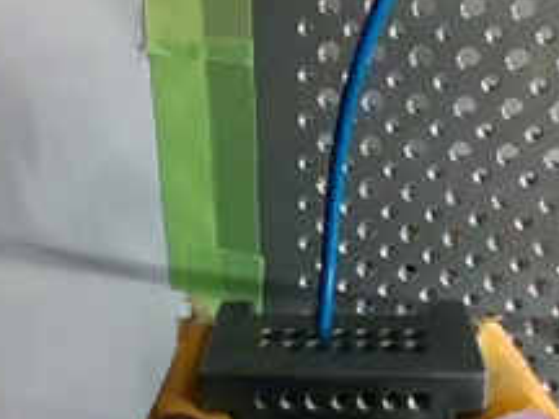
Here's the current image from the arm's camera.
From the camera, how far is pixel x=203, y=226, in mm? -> Depth: 387 millimetres.
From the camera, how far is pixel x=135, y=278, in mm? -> Depth: 410 millimetres.
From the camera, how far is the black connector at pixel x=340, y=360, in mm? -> Depth: 110 millimetres.
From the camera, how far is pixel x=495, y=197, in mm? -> Depth: 340 millimetres.
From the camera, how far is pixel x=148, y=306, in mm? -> Depth: 414 millimetres.
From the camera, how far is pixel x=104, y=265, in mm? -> Depth: 413 millimetres.
